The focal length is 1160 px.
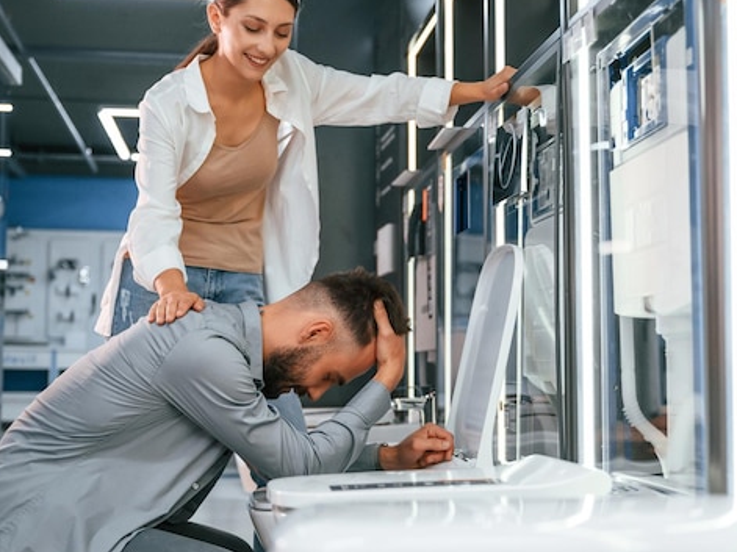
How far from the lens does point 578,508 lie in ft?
3.49

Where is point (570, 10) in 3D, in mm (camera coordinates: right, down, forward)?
(424, -560, 2428)

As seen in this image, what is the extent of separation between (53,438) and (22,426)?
51 millimetres

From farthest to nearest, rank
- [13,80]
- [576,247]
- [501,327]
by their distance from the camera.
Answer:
[13,80], [576,247], [501,327]

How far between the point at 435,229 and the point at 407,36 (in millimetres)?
1012

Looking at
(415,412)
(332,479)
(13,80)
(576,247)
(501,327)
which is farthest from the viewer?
(13,80)

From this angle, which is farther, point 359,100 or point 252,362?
point 359,100

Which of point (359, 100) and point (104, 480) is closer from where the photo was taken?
point (104, 480)

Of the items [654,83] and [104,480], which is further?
[654,83]

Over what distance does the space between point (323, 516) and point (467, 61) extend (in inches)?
118

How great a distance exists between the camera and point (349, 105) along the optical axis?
8.68 ft

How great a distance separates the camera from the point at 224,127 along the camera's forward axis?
97.6 inches

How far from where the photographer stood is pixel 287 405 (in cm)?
225

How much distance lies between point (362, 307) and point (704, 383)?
1.70ft

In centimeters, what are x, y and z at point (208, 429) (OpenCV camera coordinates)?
(-23, 22, 165)

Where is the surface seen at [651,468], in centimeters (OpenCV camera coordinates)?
(50, 34, 204)

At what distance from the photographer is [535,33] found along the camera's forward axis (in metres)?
2.91

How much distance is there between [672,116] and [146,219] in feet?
3.29

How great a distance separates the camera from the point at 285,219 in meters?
2.53

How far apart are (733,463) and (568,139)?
3.06 ft

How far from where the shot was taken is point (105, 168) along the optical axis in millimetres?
7701

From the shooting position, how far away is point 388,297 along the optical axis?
181 cm

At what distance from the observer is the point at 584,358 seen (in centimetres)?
231
